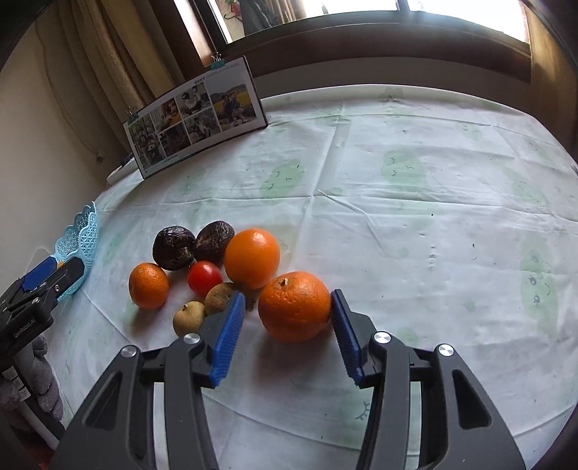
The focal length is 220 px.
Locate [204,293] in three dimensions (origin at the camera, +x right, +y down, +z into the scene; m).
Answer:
(-0.058, 0.038, 0.144)

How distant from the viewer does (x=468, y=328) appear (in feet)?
0.284

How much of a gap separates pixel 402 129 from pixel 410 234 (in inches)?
6.78

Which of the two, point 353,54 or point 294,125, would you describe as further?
point 353,54

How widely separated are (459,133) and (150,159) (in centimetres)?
53.9

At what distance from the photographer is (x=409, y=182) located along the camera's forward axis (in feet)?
0.562

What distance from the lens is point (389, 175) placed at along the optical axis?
18.4 cm

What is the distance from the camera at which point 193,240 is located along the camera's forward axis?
0.179m

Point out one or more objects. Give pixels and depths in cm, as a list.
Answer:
- tablecloth (415,217): 14.7 cm
- stemmed orange (294,306): 10.2 cm

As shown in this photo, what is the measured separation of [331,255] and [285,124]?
0.877 feet

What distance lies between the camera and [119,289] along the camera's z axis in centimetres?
19.6

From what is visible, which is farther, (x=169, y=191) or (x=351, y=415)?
(x=169, y=191)

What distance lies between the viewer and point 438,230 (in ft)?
0.437

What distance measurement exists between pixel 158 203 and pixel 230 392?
0.282 meters

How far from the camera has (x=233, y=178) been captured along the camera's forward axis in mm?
257

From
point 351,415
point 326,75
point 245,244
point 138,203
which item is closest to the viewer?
point 351,415

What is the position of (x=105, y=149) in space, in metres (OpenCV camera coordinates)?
(-0.823, -0.402, 0.692)

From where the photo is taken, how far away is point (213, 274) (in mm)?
147
